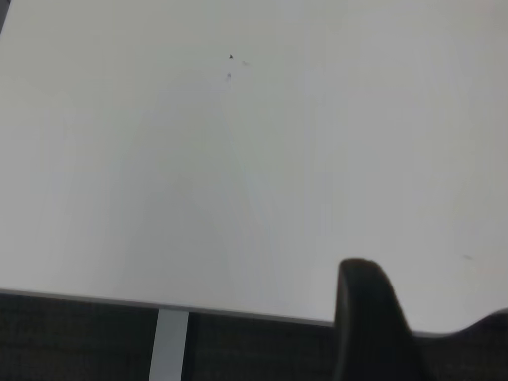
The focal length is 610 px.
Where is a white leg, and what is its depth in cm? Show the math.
Pixel: (166, 365)
Edge pixels: (153, 351), (183, 355)
Size in the image = √((183 − 153)² + (355 − 351)²) = 30 px
Physical size ≈ 6.0 cm
Depth = focal length × physical size ÷ size in the image = 610 × 6.0 ÷ 30 = 122.0 cm
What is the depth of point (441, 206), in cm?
49.9
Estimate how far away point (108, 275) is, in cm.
47.9
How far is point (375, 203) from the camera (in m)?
0.501
